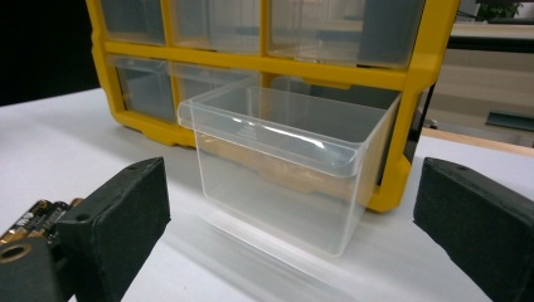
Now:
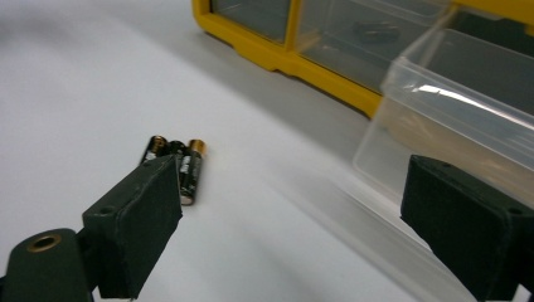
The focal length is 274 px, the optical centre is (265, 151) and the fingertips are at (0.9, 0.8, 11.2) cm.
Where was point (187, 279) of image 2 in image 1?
out of view
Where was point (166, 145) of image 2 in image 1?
[49, 206]
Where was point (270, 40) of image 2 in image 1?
[169, 123]
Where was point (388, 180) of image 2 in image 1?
[240, 205]
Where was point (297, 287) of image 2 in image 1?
out of view
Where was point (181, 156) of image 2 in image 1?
[60, 212]
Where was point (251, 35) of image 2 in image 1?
[154, 121]
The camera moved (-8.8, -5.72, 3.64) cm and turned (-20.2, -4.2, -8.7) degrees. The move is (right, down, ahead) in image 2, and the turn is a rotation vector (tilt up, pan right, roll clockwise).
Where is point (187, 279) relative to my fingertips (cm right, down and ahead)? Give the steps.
In image 1: out of view, so can't triangulate
Depth by eye ≈ 14.8 cm
Right of the camera = (x - centre x) * depth / focal length = (187 - 265) * 14.8 / 274 = -4.2 cm
Down from the camera = (y - centre y) * depth / focal length = (279 - 151) * 14.8 / 274 = 6.9 cm
Offset = (right, down, depth) - fingertips = (-4.2, 6.9, 14.8) - (0.9, 0.8, 11.2) = (-5.1, 6.1, 3.6) cm
Between the fingers? no
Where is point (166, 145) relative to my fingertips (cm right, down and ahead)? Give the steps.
In image 1: (49, 206)
Lens distortion: small
With the camera's turn undone = (49, 206) rotated by (20.2, 4.2, 8.7) degrees = (79, 78)
Disparity in x = 79 - 166 = -87 px
Pixels from centre = 79 - 265 = -186 px
Depth = (focal length * move right - pixels from centre * move ahead) / disparity = (274 * (-8.8) - (-186) * 3.64) / (-87) = (-2411.2 - (-677.04)) / (-87) = -1734.16 / (-87) = 19.9 cm
Right of the camera = (x - centre x) * depth / focal length = (166 - 265) * 19.9 / 274 = -7.2 cm
Down from the camera = (y - centre y) * depth / focal length = (145 - 151) * 19.9 / 274 = -0.4 cm
Offset = (right, down, depth) - fingertips = (-7.2, -0.4, 19.9) - (0.9, 0.8, 11.2) = (-8.1, -1.2, 8.7) cm
Between the fingers? no
